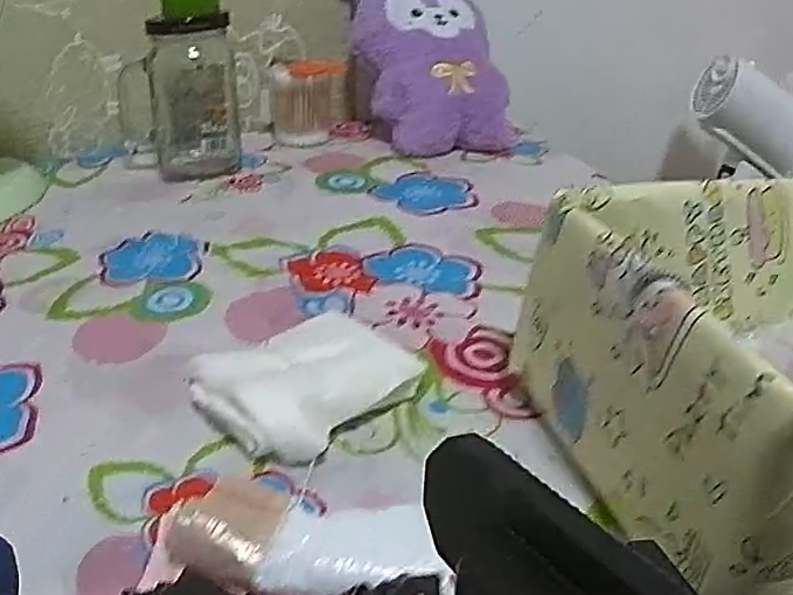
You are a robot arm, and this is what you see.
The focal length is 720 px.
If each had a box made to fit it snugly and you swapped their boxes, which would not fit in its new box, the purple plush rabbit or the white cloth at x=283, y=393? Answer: The purple plush rabbit.
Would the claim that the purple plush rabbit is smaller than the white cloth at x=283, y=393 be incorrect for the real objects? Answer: Yes.
